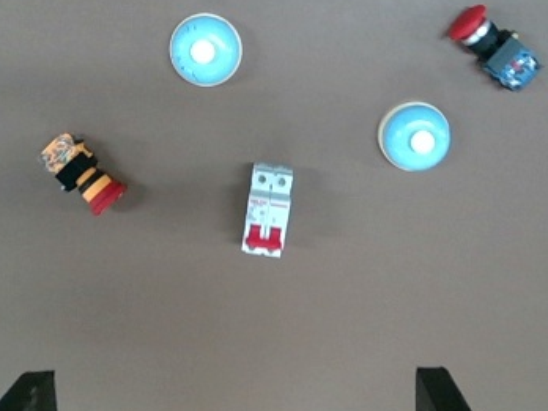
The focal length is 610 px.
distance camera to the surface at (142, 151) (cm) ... 57
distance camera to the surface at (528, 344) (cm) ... 63
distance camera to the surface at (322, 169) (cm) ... 57
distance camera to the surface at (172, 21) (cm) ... 54
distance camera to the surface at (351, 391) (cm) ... 64
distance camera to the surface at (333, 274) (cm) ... 61
